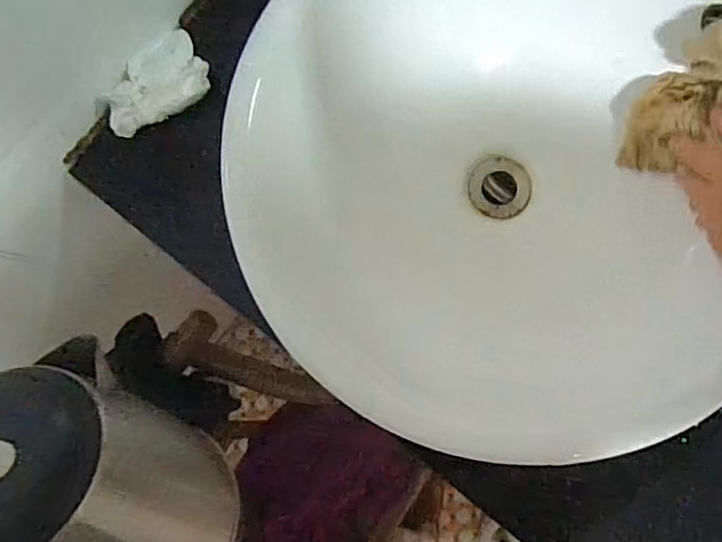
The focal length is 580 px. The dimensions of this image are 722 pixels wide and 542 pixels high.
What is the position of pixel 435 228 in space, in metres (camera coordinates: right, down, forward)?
(0.073, -0.041, 0.568)

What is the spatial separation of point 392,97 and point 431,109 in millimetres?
42

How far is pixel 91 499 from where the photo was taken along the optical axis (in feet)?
1.28

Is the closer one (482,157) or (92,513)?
(92,513)

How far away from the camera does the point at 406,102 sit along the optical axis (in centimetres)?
54.8

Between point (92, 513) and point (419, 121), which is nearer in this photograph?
point (92, 513)

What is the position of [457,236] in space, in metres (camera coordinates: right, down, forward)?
(0.096, -0.034, 0.570)

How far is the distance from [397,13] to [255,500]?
72.1 cm

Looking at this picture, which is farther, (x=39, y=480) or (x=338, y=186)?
(x=338, y=186)

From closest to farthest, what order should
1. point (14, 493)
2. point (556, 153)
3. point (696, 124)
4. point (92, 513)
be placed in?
point (14, 493) → point (92, 513) → point (696, 124) → point (556, 153)

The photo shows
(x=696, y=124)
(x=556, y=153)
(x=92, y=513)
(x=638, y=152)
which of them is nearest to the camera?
(x=92, y=513)

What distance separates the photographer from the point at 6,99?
0.48m

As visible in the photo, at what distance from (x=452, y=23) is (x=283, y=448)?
663 millimetres

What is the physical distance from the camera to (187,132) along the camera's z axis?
52.4cm

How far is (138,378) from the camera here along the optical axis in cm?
71.9

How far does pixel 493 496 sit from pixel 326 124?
14.17 inches

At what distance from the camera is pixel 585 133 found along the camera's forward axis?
0.55 meters

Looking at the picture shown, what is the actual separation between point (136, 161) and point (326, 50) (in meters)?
0.20

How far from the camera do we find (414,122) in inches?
21.80

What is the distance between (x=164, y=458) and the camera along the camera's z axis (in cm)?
43.9

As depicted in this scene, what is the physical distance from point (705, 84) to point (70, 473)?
538 mm

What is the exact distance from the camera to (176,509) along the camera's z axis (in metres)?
0.44

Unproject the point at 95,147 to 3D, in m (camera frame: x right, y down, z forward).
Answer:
(-0.236, -0.110, 0.527)
